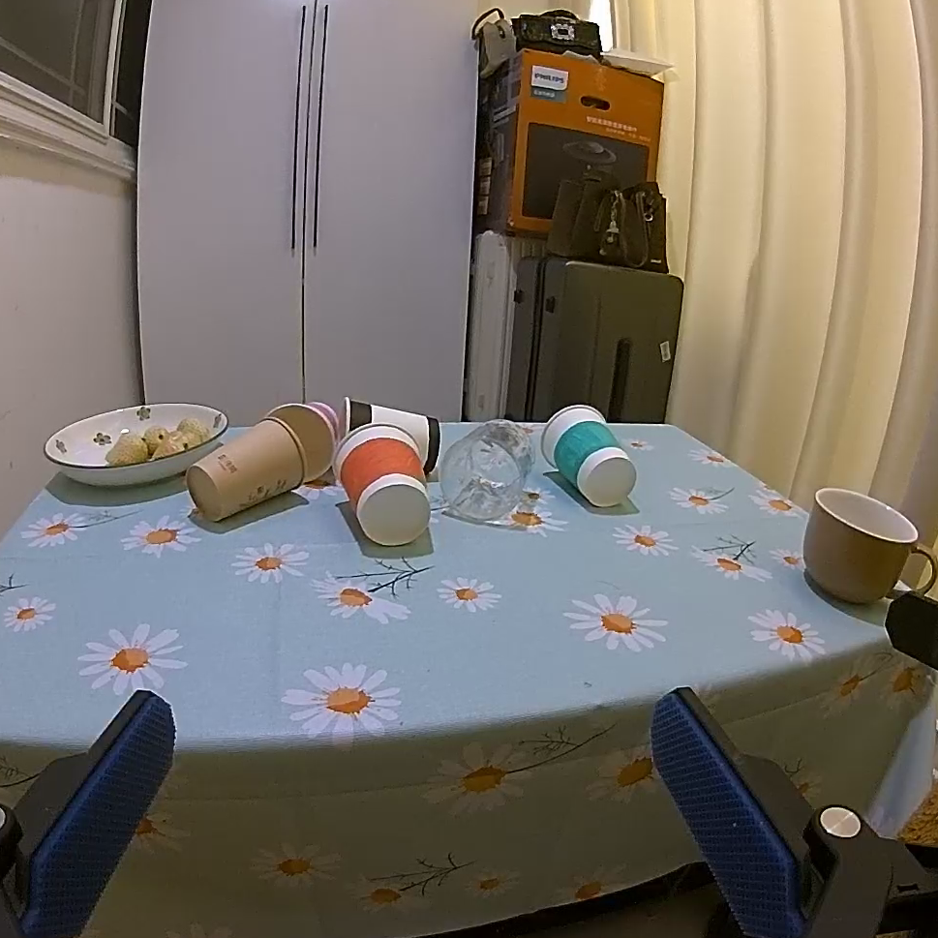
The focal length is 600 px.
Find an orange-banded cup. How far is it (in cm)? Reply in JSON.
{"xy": [378, 466], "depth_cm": 45.9}
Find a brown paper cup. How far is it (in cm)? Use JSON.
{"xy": [259, 466], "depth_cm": 48.5}
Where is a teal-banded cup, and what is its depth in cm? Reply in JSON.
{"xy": [583, 448], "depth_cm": 54.2}
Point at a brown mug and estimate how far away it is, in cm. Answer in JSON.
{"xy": [857, 549], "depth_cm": 36.9}
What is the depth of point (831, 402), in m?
0.968
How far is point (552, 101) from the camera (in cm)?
125.5
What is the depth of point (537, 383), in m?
1.498
